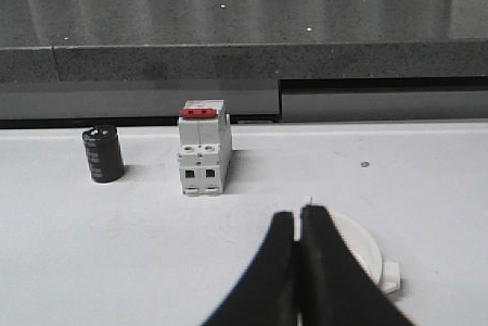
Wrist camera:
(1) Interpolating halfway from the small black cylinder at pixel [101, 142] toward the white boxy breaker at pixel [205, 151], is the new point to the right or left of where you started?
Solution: Right
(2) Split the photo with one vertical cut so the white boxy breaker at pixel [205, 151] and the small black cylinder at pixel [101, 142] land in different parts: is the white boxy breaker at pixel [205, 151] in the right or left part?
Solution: Right
